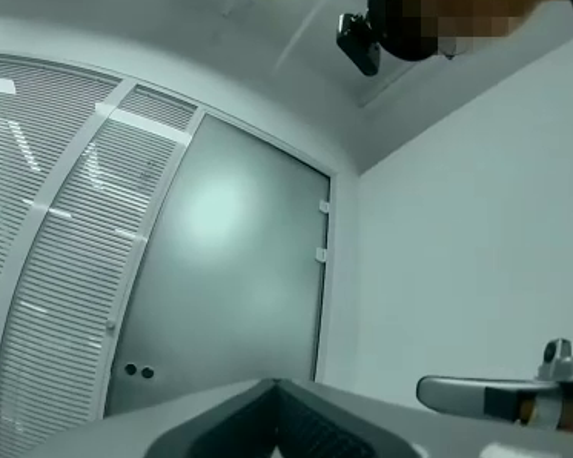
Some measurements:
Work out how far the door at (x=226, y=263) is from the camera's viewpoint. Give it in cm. 90.9 cm
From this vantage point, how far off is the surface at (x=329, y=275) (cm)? 112.1 cm
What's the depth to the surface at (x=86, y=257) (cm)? 64.7 cm
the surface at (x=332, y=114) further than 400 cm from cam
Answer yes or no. No
